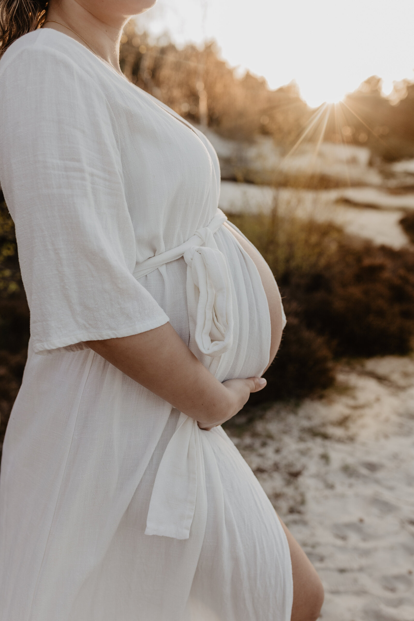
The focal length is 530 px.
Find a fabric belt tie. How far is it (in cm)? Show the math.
Pixel: (208, 351)
Endpoints: (173, 537), (218, 209)
Size in the image = sqrt((218 - 173)^2 + (537 - 209)^2) = 331 px
Actual size: about 49.0 cm
Depth = focal length * actual size / size in the image = 530 * 49.0 / 331 = 78.5 cm
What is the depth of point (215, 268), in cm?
79.2
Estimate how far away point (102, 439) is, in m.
0.772
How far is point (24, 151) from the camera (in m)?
0.655
